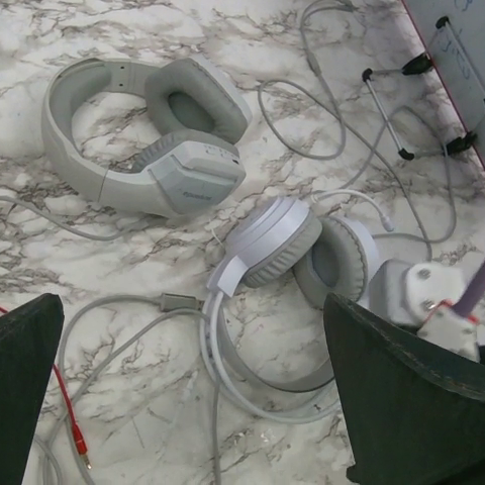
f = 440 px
> Which side of the ear cup seen at (189, 103) is the white headset seen at (285, 239) on in the image, left or right?
1: left 2: right
2
> Which way along the image's horizontal axis does the light grey headset seen at (186, 174) need to go to meet the white headset seen at (285, 239)? Choose left or right.
1: left 2: right
2
> Which vertical direction in the frame gets the ear cup seen at (189, 103) over to the white headset seen at (285, 239)?
1: up 2: down
2
> Does the light grey headset seen at (186, 174) have a width smaller than 0.3 metres?
1: No 2: Yes
2
